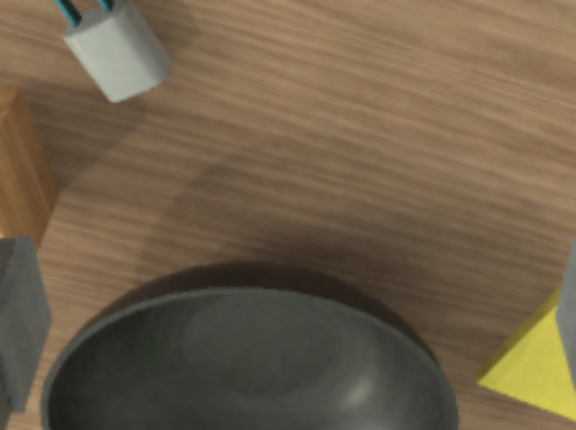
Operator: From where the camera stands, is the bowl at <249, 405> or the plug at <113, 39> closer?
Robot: plug
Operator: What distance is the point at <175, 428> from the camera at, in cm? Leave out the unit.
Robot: 44
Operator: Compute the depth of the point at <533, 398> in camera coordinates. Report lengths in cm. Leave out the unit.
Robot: 42
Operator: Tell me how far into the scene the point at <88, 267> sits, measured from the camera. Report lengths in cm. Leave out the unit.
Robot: 39
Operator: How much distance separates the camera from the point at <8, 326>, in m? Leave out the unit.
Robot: 0.13
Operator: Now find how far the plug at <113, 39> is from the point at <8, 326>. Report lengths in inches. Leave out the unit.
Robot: 7
